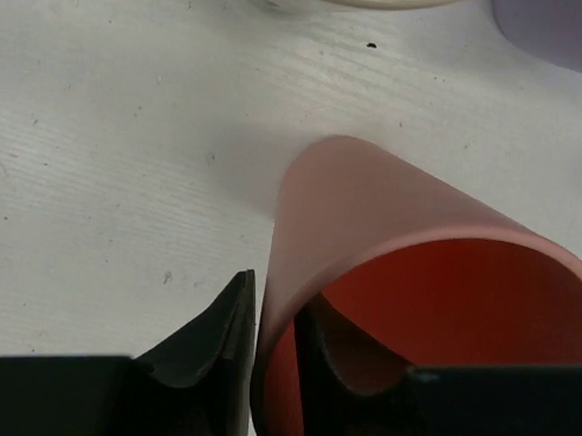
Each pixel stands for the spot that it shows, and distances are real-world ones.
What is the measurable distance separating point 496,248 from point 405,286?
45 millimetres

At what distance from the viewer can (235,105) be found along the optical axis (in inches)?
8.14

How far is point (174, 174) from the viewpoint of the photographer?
0.215 m

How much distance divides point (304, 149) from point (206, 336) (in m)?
0.143

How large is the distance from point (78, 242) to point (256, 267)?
0.286 ft

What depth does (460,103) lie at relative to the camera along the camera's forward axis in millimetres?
218

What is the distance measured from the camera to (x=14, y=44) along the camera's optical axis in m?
0.186

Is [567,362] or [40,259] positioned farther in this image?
[40,259]

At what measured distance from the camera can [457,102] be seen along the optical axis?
0.218 m

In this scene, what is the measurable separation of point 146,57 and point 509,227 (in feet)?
0.530

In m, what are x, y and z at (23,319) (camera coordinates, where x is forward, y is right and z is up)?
(0.232, -0.137, -0.052)

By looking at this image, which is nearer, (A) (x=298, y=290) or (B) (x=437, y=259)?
(A) (x=298, y=290)

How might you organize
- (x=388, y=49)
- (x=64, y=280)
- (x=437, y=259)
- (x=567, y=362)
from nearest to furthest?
1. (x=567, y=362)
2. (x=437, y=259)
3. (x=388, y=49)
4. (x=64, y=280)

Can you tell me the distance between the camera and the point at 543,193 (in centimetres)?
24.1

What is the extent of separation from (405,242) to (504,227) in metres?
0.021

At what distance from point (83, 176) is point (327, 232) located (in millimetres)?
142

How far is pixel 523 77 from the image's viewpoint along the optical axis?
0.218 metres

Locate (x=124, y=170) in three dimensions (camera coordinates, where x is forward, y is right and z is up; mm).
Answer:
(211, -77, 22)

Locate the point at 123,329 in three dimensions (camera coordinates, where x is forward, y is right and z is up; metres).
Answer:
(0.241, -0.087, -0.058)

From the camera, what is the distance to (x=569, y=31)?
152 millimetres

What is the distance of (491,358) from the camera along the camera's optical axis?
5.63 inches

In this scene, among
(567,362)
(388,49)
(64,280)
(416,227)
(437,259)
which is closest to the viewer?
(416,227)
